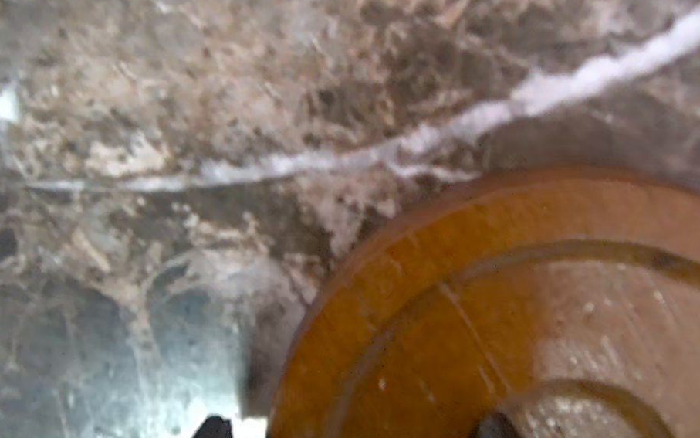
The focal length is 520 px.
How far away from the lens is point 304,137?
0.092 m

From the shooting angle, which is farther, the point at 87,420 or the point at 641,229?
the point at 87,420

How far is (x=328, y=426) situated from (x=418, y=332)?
0.022 metres

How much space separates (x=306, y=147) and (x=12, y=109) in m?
0.056

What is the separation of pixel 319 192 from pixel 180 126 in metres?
0.028

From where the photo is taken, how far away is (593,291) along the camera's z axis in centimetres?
8.7

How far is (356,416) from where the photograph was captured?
0.095 metres

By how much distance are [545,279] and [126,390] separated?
8.4 centimetres

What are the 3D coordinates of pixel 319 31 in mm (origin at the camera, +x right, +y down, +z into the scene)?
(-5, -30, 86)

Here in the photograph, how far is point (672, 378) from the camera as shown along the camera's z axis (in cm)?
9.0

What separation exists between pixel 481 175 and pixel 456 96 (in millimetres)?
14

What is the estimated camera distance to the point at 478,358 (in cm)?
9.2

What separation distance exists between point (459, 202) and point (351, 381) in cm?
3.4

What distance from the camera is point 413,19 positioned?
8.5 cm

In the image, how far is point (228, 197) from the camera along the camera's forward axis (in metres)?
0.097

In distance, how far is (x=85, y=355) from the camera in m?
0.110

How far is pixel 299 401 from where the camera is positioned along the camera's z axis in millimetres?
92

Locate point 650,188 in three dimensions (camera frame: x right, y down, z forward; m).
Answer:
(0.047, -0.005, 0.081)

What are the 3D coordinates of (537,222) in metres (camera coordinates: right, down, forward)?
(0.029, 0.000, 0.083)

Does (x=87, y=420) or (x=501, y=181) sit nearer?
(x=501, y=181)

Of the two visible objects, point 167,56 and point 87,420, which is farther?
point 87,420
